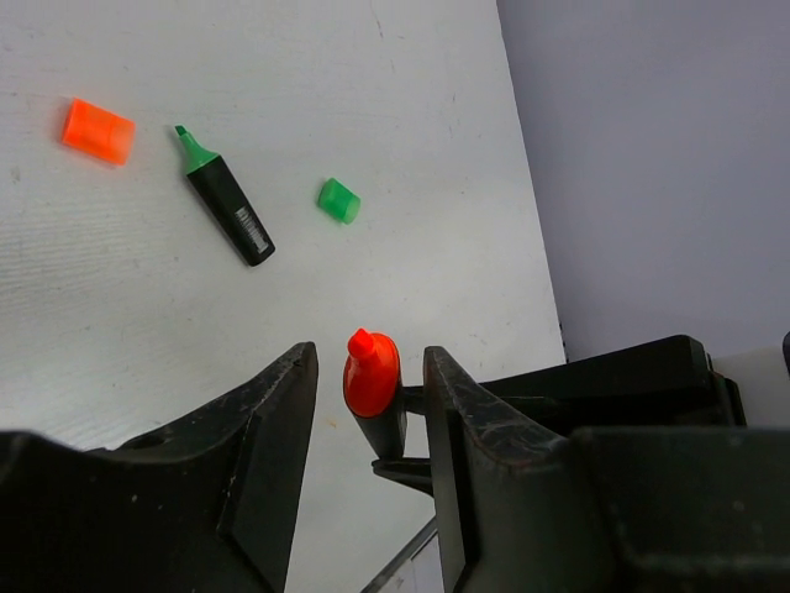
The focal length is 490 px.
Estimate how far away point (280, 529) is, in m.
0.101
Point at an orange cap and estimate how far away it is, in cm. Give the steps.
Position in the image: (94, 130)
Edges: (90, 154), (107, 112)
Size in pixels = sqrt((107 - 90)^2 + (154 - 112)^2) = 45 px
Physical size: about 2.5 cm
Distance from the camera = focal length * physical size / size in pixels = 490 * 2.5 / 45 = 27.2 cm
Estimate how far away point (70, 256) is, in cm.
25.7
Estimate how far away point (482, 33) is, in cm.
61.9
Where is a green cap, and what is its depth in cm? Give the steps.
Position in the image: (338, 203)
Edges: (322, 189), (355, 214)
Size in pixels = sqrt((355 - 322)^2 + (214 - 189)^2) = 41 px
Physical size: about 3.4 cm
Distance from the camera = focal length * physical size / size in pixels = 490 * 3.4 / 41 = 40.6 cm
